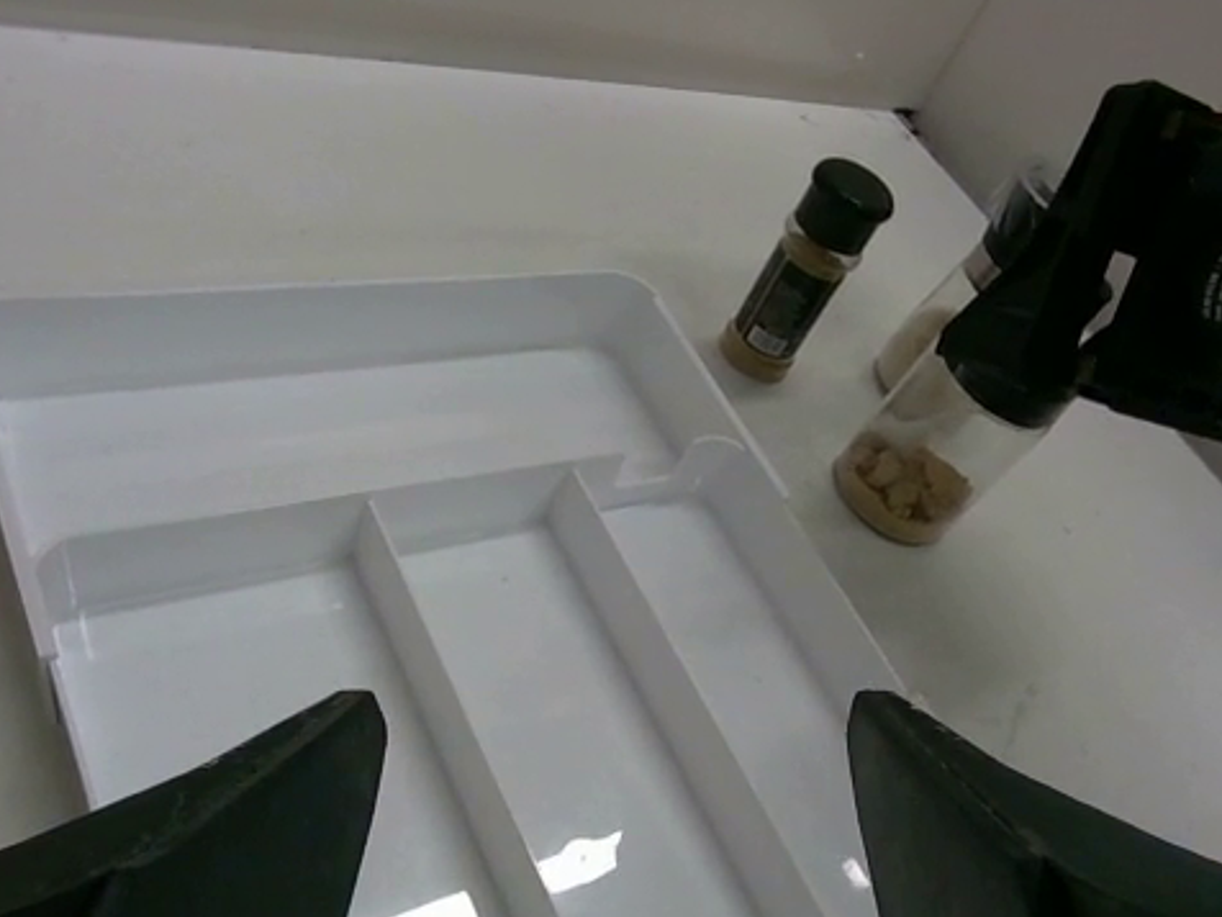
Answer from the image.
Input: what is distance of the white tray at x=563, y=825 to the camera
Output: Around 32.9 cm
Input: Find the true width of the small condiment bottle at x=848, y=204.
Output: Around 3.4 cm
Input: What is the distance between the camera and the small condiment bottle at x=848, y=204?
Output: Around 43.8 cm
